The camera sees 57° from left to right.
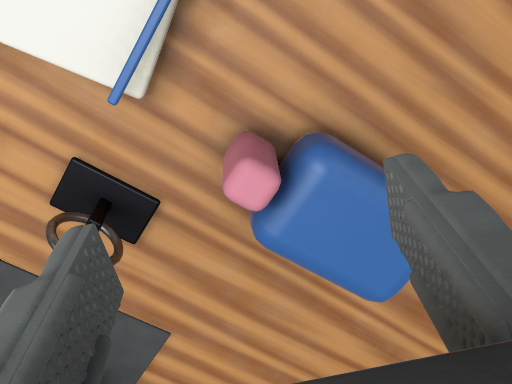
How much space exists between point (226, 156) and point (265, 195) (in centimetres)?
7.8

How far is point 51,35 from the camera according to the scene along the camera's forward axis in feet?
1.477

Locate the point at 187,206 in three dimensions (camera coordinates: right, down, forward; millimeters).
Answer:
(-81, 17, 564)

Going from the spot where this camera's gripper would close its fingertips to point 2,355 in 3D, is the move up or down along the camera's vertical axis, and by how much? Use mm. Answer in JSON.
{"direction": "down", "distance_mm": 22}

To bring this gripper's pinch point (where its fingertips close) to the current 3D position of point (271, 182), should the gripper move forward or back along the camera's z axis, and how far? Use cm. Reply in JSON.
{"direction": "forward", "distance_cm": 29.3}

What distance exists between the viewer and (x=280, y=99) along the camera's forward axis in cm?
51.1

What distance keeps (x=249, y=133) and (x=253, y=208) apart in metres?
0.092

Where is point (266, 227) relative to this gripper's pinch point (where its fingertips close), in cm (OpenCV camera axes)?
(1.4, 2.5, 34.2)

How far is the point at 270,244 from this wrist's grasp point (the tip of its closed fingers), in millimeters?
353

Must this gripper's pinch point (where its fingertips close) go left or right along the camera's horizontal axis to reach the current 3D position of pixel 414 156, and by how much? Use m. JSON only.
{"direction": "right", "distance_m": 0.050}

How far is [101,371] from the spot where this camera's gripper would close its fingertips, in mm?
59

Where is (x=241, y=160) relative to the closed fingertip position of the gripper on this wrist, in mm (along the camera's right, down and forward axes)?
(-10, -41, 292)

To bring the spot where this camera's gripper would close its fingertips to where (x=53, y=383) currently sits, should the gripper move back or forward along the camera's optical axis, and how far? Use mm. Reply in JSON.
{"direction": "back", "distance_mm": 47}

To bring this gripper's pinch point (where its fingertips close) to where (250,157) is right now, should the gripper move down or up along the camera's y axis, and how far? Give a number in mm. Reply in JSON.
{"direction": "up", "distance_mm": 44}

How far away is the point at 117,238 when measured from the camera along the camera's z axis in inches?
19.82

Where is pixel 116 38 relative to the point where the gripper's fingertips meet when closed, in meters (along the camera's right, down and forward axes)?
(-0.130, -0.158, 0.299)

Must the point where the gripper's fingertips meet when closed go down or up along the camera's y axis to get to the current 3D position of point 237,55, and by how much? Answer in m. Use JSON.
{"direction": "up", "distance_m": 0.152}

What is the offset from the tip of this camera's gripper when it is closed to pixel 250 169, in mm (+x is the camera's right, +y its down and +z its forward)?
(-2, -32, 287)

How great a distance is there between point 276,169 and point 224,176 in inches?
2.01

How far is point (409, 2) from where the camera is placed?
0.473 m
